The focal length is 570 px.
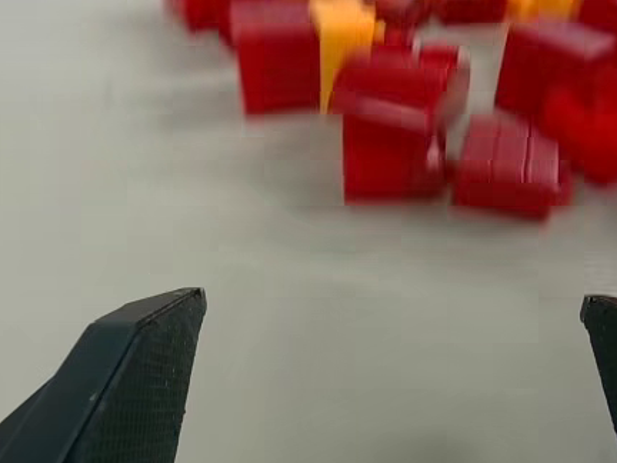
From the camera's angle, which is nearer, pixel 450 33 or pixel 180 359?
pixel 180 359

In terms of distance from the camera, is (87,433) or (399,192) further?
(399,192)

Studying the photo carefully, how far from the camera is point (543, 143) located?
0.548 feet

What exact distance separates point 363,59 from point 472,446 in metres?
0.116

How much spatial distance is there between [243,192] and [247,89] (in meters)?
0.043

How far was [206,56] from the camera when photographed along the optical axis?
0.822 feet

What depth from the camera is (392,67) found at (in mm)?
167

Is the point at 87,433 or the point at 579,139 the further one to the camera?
the point at 579,139

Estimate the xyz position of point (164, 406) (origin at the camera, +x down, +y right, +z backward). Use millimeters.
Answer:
(25, -21, -81)

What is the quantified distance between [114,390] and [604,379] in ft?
0.248

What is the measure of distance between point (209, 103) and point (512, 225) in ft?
0.402

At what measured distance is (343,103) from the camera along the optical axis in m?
0.162

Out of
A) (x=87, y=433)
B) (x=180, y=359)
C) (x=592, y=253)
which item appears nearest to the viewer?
(x=87, y=433)

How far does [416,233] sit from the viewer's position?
160mm

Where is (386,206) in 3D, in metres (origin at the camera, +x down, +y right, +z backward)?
(-0.007, 0.024, -0.170)

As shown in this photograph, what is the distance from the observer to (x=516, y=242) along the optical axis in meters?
0.156

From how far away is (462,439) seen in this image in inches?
4.15

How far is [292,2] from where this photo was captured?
8.35 inches

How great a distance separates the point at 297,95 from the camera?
0.668 feet

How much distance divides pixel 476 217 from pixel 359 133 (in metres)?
0.042

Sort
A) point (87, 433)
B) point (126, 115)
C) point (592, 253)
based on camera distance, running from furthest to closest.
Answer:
point (126, 115)
point (592, 253)
point (87, 433)

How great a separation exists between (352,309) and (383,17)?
16.2cm

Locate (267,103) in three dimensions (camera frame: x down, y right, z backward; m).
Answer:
(-0.045, -0.014, -0.205)
